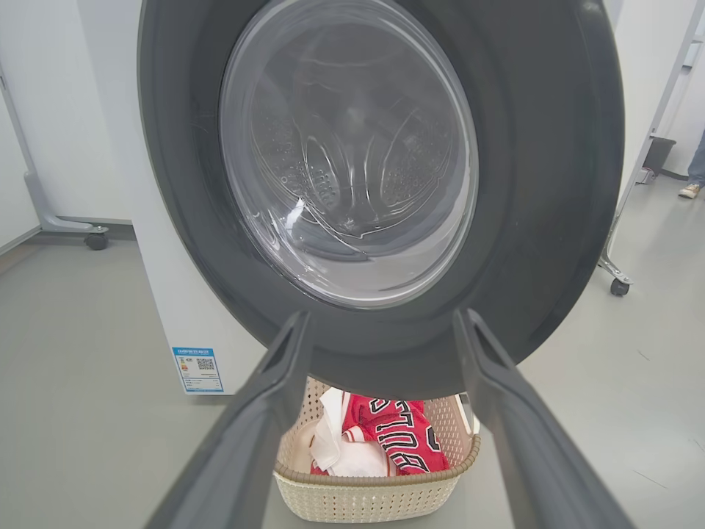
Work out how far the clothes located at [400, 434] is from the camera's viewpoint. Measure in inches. Around 19.6 inches.
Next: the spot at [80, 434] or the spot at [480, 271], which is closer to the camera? The spot at [480, 271].
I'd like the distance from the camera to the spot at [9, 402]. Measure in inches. Around 21.8 inches.
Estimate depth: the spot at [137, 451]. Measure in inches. Around 20.8 inches.
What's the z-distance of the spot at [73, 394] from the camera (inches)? Around 23.1 inches.
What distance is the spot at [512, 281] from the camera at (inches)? Around 10.7 inches.
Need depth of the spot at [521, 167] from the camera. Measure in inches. Around 9.7 inches.
